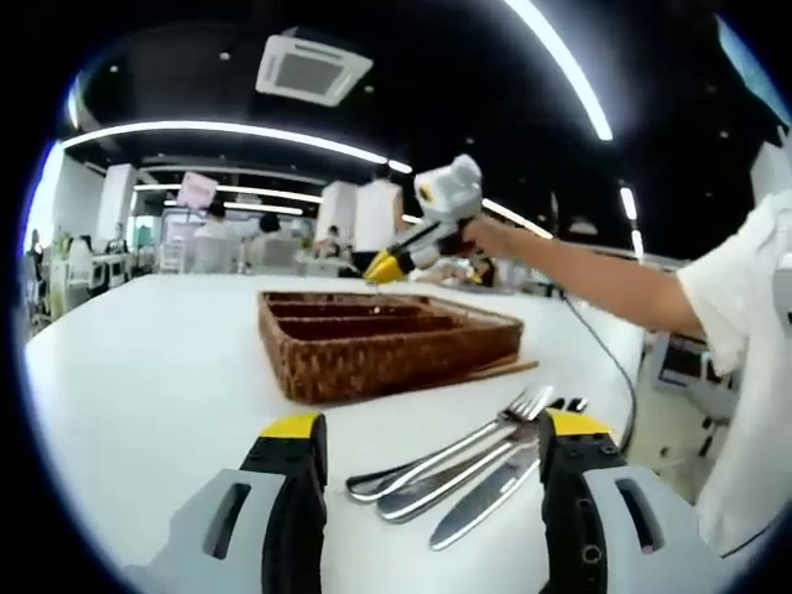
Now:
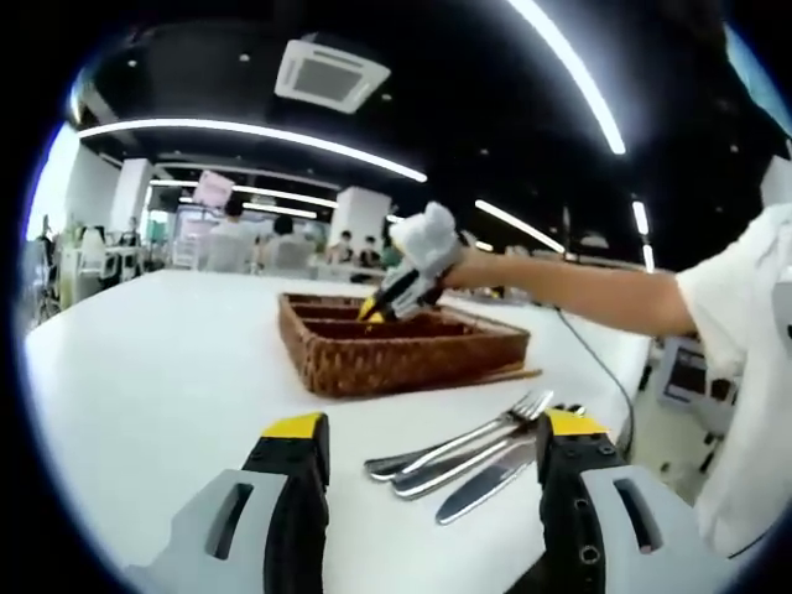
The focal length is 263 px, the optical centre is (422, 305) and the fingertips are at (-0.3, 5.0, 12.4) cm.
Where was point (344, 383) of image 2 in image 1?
[324, 386]
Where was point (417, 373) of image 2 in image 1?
[404, 371]
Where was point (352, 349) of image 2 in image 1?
[329, 350]
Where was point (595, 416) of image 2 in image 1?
[596, 413]
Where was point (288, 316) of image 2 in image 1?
[266, 316]
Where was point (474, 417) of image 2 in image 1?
[469, 419]
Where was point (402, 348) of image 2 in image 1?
[385, 345]
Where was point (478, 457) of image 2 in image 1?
[475, 465]
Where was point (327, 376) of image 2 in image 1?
[305, 380]
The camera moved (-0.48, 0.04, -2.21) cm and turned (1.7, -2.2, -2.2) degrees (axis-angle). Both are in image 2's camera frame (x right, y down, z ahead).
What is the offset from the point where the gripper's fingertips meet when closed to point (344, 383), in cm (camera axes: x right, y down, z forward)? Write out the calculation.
Match in image 1: (324, 386)
Lens distortion: too large to triangulate
Depth by eye ≈ 21.5 cm
Right of the camera ≈ -6.8 cm
Down from the camera ≈ 6.8 cm
From the fingertips = (right, down, depth) − fingertips = (-6.8, 6.8, 21.5) − (-0.3, 5.0, 12.4) = (-6.5, 1.8, 9.1) cm
Would closing now pinch that exact spot? no
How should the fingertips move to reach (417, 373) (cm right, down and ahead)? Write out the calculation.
Match in image 1: (404, 371)
Lens distortion: small
With the camera's turn undone = (404, 371) rotated by (-1.7, 2.2, 2.2) degrees = (411, 379)
Shift in x = 411 − 417 = -6 px, too small to triangulate
Depth by eye ≈ 26.3 cm
Right of the camera = (x − centre x) × depth / focal length = (417 − 422) × 26.3 / 263 = -0.5 cm
Down from the camera = (y − centre y) × depth / focal length = (373 − 305) × 26.3 / 263 = 6.8 cm
From the fingertips = (right, down, depth) − fingertips = (-0.5, 6.8, 26.3) − (-0.3, 5.0, 12.4) = (-0.2, 1.8, 13.9) cm
Would closing now pinch that exact spot? no
